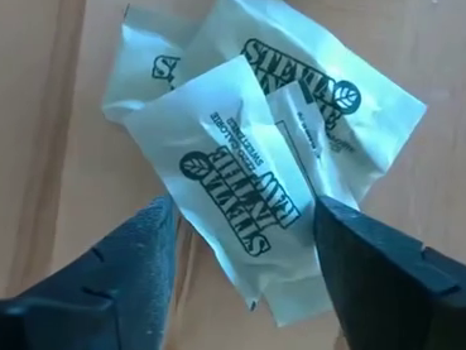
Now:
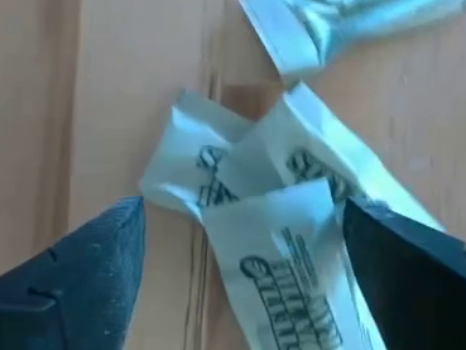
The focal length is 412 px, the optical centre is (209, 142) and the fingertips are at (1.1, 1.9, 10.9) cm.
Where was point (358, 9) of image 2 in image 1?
out of view
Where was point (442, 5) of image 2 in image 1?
out of view
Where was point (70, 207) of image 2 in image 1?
[70, 123]
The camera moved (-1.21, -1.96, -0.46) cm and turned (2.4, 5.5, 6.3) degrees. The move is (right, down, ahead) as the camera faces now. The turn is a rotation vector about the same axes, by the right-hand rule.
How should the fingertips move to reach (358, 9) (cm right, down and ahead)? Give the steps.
In image 1: out of view, so can't triangulate
Depth ≈ 11.5 cm
Right of the camera = (x − centre x) × depth / focal length = (358 − 209) × 11.5 / 412 = 4.2 cm
Down from the camera = (y − centre y) × depth / focal length = (9 − 142) × 11.5 / 412 = -3.7 cm
Offset = (right, down, depth) − fingertips = (4.2, -3.7, 11.5) − (1.1, 1.9, 10.9) = (3.1, -5.6, 0.6) cm
Is that point where the fingertips would close? no
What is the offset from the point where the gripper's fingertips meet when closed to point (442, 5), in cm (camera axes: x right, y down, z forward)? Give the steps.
In image 1: out of view, so can't triangulate
Depth ≈ 11.4 cm
Right of the camera = (x − centre x) × depth / focal length = (442 − 209) × 11.4 / 412 = 6.4 cm
Down from the camera = (y − centre y) × depth / focal length = (5 − 142) × 11.4 / 412 = -3.8 cm
Offset = (right, down, depth) − fingertips = (6.4, -3.8, 11.4) − (1.1, 1.9, 10.9) = (5.3, -5.7, 0.5) cm
Is that point where the fingertips would close? no
